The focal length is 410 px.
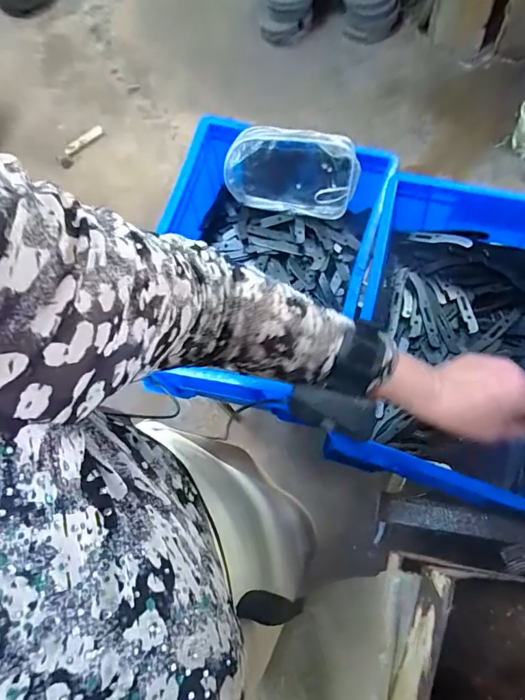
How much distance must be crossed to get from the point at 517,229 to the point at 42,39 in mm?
2472

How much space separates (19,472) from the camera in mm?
131

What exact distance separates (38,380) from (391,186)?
58.9cm

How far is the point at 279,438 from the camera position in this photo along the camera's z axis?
4.020 feet

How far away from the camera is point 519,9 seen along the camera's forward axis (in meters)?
1.61

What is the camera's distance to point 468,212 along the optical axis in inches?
24.02

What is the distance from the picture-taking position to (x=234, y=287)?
301 millimetres

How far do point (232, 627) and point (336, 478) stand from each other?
1.03 m

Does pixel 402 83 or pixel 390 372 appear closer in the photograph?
pixel 390 372

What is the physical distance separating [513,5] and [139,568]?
2202 mm

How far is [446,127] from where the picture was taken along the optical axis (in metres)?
1.75

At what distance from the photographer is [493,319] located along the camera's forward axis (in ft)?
1.94

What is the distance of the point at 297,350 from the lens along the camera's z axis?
31.8 cm

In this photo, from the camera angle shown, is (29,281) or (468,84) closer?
(29,281)

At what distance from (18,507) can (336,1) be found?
7.685ft

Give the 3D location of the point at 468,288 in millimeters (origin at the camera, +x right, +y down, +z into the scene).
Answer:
(317, -89, 614)

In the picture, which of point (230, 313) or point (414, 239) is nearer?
point (230, 313)

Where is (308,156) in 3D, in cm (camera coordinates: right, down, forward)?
(7.2, -28.0, 63.8)

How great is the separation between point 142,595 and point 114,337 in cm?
10.8

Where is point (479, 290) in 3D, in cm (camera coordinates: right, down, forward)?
(33.3, -8.7, 61.0)

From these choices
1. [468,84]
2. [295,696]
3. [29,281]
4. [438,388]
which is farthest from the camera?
[468,84]

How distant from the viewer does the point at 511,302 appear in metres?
0.60

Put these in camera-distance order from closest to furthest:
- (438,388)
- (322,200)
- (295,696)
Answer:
(438,388), (295,696), (322,200)
